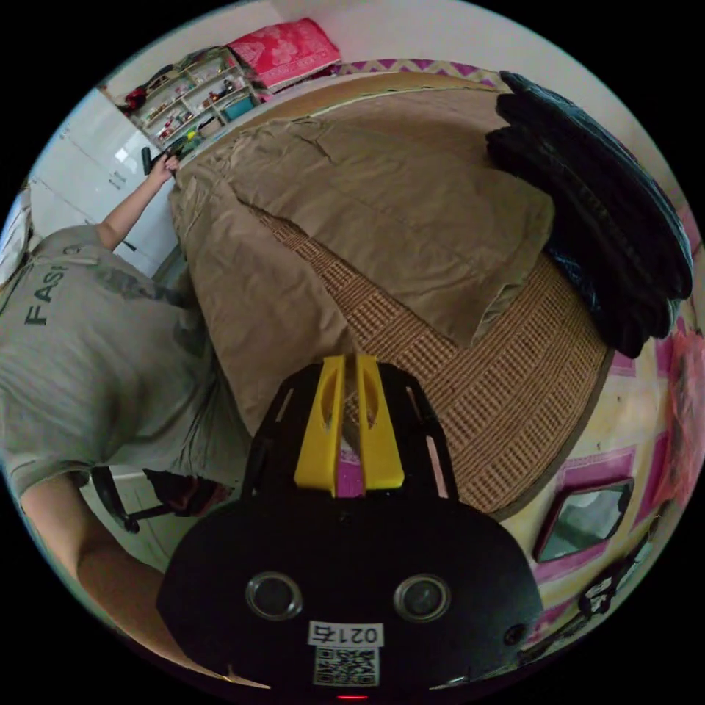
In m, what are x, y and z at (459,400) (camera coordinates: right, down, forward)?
(0.100, 0.041, 0.179)

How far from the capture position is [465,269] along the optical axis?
194 mm

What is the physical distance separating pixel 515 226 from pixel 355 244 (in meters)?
0.213

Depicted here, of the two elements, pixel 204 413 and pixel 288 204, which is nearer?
pixel 288 204

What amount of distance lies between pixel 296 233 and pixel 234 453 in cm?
44.7

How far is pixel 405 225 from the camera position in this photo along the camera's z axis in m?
0.223

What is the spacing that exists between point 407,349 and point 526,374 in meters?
0.129

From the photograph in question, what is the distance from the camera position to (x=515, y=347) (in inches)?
6.84

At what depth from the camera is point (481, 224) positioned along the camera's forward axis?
19.7 centimetres

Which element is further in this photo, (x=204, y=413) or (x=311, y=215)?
(x=204, y=413)

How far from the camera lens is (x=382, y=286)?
0.706 feet

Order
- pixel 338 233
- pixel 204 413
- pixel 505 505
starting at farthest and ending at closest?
1. pixel 204 413
2. pixel 338 233
3. pixel 505 505

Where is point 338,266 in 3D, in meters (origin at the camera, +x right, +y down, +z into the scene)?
(-0.019, -0.110, 0.235)

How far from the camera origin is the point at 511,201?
7.30 inches

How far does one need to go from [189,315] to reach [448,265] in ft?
1.857

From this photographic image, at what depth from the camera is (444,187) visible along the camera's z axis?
0.219 meters

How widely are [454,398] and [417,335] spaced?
0.235 ft

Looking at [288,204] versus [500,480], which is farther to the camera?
[288,204]

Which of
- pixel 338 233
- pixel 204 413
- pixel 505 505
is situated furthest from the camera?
pixel 204 413

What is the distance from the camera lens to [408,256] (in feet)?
0.700

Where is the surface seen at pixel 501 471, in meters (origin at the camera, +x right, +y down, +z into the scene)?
(0.146, 0.113, 0.156)

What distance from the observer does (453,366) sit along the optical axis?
0.186 m

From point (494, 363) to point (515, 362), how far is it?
2.5 centimetres
